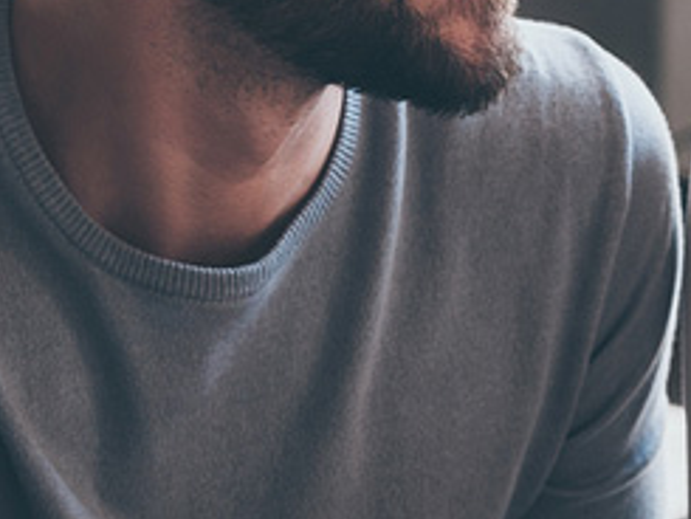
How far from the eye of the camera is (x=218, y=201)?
1281 millimetres

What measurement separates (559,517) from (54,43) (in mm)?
372

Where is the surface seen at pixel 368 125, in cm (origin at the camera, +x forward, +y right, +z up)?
(133, 1, 7)

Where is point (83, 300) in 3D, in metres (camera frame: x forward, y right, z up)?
(1.23, -0.13, -0.02)

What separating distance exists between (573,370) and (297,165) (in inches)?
7.4

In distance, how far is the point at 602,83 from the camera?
137cm

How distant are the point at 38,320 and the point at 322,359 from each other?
0.15 meters

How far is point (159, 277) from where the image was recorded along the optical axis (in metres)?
1.23

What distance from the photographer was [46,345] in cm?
122

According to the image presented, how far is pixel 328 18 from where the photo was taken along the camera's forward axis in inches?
48.8

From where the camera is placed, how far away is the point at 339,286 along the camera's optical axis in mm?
1291

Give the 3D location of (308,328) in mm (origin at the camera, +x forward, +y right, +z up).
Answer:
(1277, -18, -35)

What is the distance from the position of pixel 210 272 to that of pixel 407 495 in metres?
0.17

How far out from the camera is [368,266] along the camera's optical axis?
4.23 feet

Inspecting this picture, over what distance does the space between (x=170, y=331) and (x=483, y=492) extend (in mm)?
201

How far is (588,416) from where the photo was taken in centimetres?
136

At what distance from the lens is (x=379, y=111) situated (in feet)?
4.37

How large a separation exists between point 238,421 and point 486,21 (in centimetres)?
24
